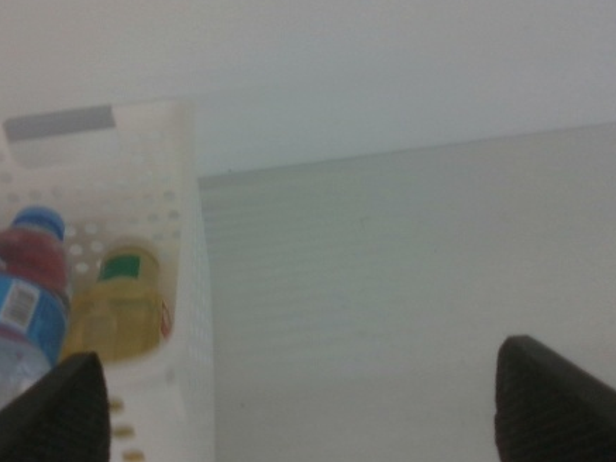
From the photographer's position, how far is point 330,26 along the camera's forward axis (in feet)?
1.898

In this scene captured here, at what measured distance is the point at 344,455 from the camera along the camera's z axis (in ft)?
1.146

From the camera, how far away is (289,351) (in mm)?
421

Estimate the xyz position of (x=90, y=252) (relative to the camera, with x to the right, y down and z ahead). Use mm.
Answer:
(-159, 16, 466)

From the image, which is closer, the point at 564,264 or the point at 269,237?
the point at 564,264

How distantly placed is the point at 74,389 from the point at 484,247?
42.6 cm

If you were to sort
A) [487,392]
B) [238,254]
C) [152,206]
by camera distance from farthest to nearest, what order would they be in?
1. [238,254]
2. [152,206]
3. [487,392]

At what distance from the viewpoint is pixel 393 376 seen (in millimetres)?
393

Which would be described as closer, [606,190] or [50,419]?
[50,419]

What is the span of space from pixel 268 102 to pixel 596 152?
30.6 centimetres

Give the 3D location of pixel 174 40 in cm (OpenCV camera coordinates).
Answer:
(-12.0, -17.2, 57.1)

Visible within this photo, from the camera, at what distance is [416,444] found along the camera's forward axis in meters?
0.350

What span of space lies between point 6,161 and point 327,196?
27.5 cm

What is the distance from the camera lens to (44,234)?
0.404 meters

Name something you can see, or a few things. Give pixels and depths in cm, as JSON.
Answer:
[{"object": "yellow-liquid bottle", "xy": [120, 304], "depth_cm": 38.5}]

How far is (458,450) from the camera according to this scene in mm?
342

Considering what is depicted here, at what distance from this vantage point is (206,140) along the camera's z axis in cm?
62.9

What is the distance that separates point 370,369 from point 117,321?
6.15 inches
